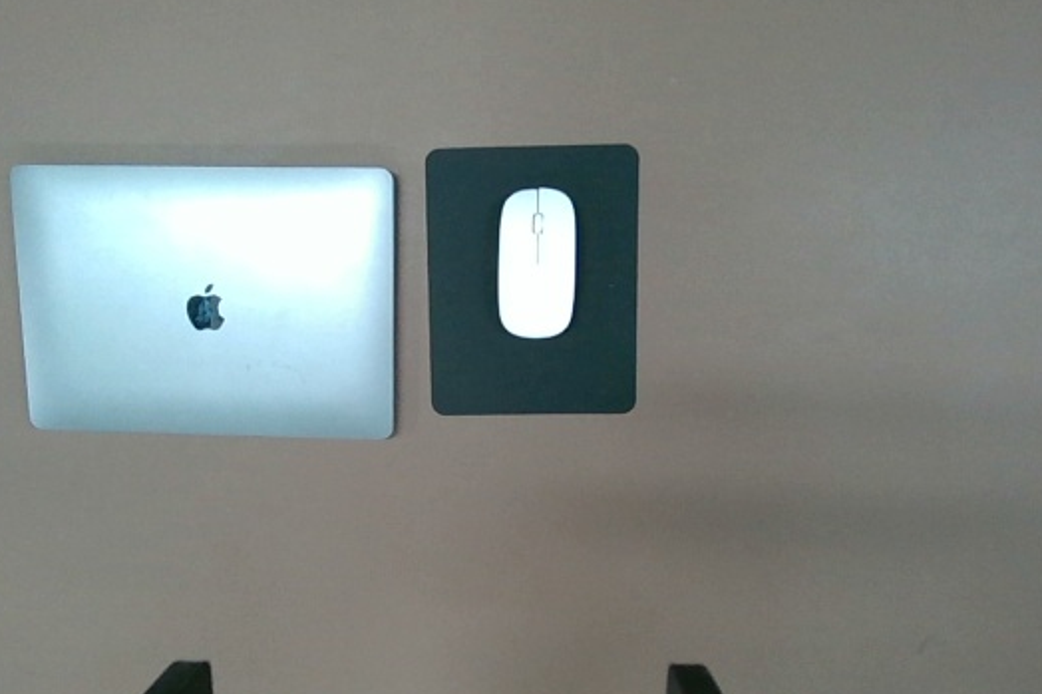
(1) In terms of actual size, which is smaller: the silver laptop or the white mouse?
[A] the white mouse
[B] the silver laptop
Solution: A
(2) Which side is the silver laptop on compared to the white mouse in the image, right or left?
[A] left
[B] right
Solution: A
